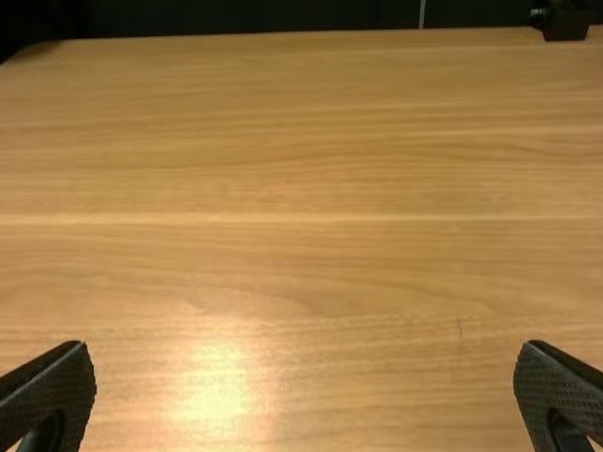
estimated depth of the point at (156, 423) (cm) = 21.3
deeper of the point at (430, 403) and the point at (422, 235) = point at (422, 235)
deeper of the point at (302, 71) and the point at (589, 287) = point at (302, 71)
